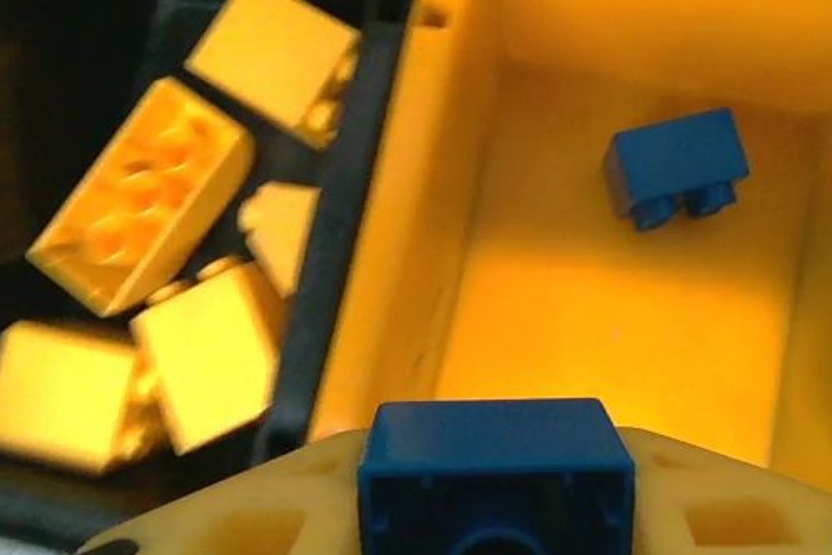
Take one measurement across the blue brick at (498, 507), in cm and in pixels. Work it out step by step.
True size ≈ 2.8 cm
Opposite edges: (360, 507), (634, 507)
Size in the image = 634 - 360 = 274 px
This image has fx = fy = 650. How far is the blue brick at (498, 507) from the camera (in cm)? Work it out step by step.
Distance from the camera = focal length × true size / size in the image = 650 × 2.8 / 274 = 6.6 cm
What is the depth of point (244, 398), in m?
0.17
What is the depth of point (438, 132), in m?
0.13
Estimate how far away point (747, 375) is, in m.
0.19
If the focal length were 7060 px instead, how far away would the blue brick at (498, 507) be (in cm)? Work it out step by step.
Distance from the camera = focal length × true size / size in the image = 7060 × 2.8 / 274 = 72.1 cm
